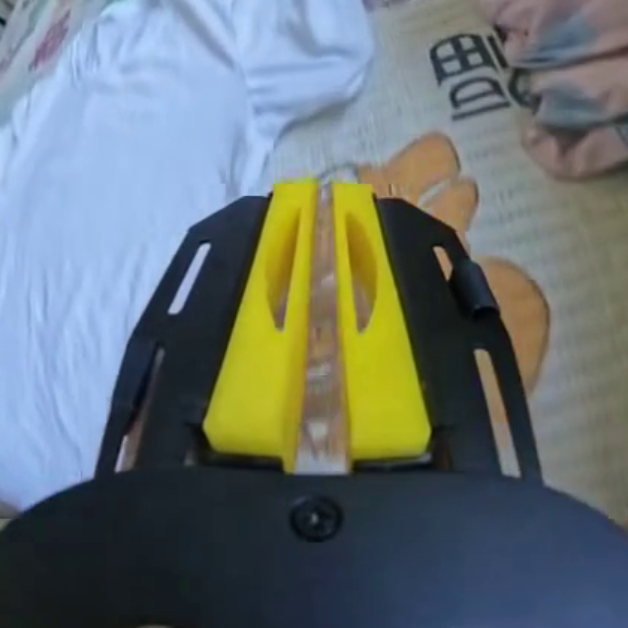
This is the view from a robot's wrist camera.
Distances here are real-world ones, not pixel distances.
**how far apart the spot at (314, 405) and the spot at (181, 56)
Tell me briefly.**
Just about 32.4 cm.

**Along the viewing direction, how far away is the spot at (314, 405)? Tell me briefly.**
22.9 cm from the camera.

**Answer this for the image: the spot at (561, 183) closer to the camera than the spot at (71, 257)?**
Yes

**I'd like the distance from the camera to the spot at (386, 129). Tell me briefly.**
Somewhere near 22.8 cm.

